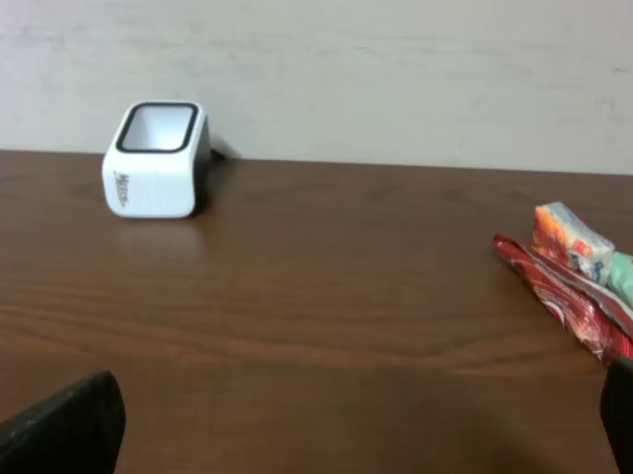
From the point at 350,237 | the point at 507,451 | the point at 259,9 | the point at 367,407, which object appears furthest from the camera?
the point at 259,9

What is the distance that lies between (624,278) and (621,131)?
29.5cm

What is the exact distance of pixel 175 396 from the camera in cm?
30.0

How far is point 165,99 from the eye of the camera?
1.943 feet

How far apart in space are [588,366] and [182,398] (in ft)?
0.879

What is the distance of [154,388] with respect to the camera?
0.307 metres

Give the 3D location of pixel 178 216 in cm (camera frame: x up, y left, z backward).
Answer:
(2.0, 13.5, -48.3)

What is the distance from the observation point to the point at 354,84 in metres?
0.556

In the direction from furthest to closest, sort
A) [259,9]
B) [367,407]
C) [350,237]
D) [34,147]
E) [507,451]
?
1. [34,147]
2. [259,9]
3. [350,237]
4. [367,407]
5. [507,451]

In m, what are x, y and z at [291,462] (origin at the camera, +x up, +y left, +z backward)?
(-0.123, 0.013, -0.261)

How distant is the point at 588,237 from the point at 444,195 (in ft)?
0.620

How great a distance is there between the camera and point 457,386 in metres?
0.300

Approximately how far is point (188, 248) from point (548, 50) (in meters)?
0.438

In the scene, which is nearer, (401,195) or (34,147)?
(401,195)

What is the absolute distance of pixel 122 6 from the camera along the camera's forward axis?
1.784ft

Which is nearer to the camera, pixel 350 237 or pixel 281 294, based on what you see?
pixel 281 294

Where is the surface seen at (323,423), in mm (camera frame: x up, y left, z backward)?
(-110, -5, -281)

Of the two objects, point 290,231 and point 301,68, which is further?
point 301,68

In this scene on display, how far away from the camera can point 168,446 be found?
0.892 feet

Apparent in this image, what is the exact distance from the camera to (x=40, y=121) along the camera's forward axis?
2.058 ft

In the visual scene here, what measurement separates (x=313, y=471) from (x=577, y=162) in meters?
0.506

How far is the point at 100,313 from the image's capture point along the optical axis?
0.370 meters

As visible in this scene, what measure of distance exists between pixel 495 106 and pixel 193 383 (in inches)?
17.74
